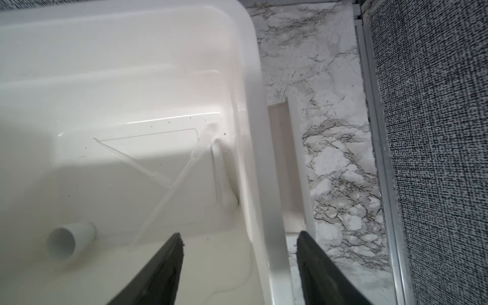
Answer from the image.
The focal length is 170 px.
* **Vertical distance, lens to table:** 275 mm
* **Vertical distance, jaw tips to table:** 177 mm
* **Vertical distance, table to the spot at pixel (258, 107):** 173 mm
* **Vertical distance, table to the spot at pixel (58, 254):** 40 mm
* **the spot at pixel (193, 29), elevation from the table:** 154 mm
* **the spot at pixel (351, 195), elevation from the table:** 0 mm
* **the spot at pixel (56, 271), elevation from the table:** 25 mm
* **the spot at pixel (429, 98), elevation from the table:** 31 mm
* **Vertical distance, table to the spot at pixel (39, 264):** 29 mm
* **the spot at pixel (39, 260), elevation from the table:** 27 mm
